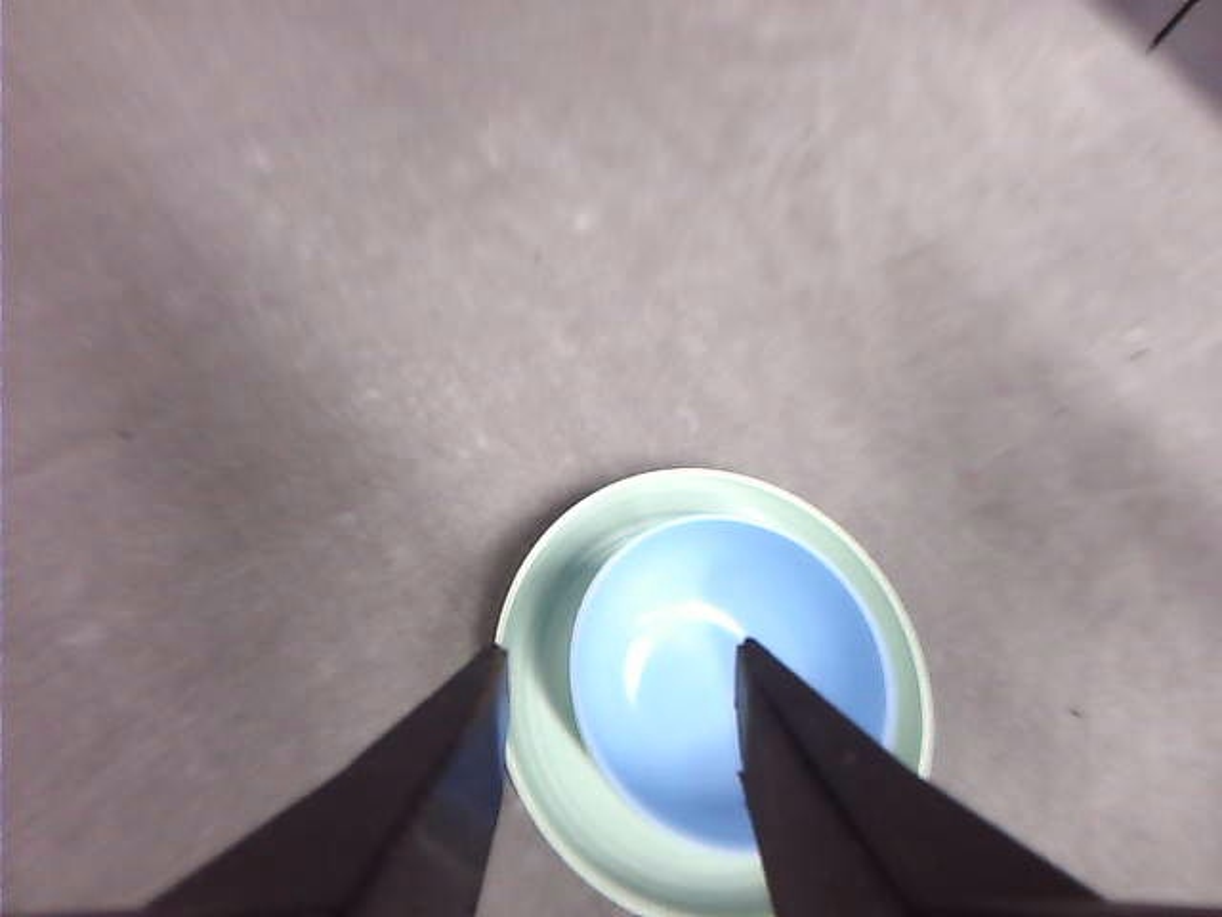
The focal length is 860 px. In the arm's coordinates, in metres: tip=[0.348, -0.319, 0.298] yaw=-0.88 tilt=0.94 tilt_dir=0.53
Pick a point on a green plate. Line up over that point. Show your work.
Green plate: pixel (545, 633)
Where the gripper would land: (489, 893)
Gap right in the picture ≈ 0.016 m
Gap up in the picture ≈ 0.102 m
Picture right, in the arm's axes = (cos(yaw), sin(yaw)) = (cos(-0.88), sin(-0.88)) = (0.637, -0.771)
Picture up, in the arm's axes = (-sin(yaw), cos(yaw)) = (0.771, 0.637)
Move = gap right * picture right + gap up * picture up = 0.016 * (0.637, -0.771) + 0.102 * (0.771, 0.637) = (0.089, 0.053) m
New position = tip + move = (0.348, -0.319) + (0.089, 0.053) = (0.437, -0.266) m
Distance to move = sqrt(0.089^2 + 0.053^2) = 0.104 m
Already lined up (within 0.02 m)? 0.104 >= 0.02, so no
